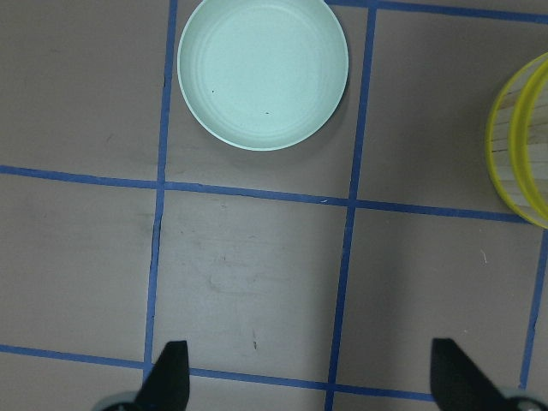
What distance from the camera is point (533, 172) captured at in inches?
15.80

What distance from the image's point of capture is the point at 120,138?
19.64 inches

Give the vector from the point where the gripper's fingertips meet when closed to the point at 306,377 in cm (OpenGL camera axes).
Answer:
(2.5, -16.4, -35.1)

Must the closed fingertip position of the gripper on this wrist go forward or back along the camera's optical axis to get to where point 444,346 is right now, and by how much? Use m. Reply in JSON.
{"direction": "back", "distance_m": 0.023}

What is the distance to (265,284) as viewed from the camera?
1.656 ft

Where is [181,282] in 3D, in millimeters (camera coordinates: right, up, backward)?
(-124, -99, -509)

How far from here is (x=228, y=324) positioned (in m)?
0.510

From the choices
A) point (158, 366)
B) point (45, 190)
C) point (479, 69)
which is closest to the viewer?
point (158, 366)

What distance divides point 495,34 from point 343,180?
24.9 centimetres

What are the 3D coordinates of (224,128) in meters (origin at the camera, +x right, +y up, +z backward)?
(-0.065, 0.094, -0.483)

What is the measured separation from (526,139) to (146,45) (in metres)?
0.444

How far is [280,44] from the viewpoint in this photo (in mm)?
479

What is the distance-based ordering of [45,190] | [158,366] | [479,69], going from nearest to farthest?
[158,366]
[479,69]
[45,190]

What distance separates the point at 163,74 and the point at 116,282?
0.889 ft

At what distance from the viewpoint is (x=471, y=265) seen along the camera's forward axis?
493 mm

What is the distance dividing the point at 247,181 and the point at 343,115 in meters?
0.144

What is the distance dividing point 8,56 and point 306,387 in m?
0.568

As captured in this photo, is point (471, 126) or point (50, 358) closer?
point (471, 126)

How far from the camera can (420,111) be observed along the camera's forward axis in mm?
482

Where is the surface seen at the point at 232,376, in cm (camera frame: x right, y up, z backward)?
(-5.9, -22.4, -51.6)

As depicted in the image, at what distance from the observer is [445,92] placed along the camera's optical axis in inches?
18.86

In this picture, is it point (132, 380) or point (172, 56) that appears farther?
point (132, 380)

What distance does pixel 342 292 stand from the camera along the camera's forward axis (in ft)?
1.646

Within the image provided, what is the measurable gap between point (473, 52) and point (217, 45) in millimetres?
308

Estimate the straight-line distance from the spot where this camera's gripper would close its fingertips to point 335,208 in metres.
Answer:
0.343

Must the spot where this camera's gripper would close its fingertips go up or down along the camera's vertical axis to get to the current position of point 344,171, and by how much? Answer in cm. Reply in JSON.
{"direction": "up", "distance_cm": 10.0}
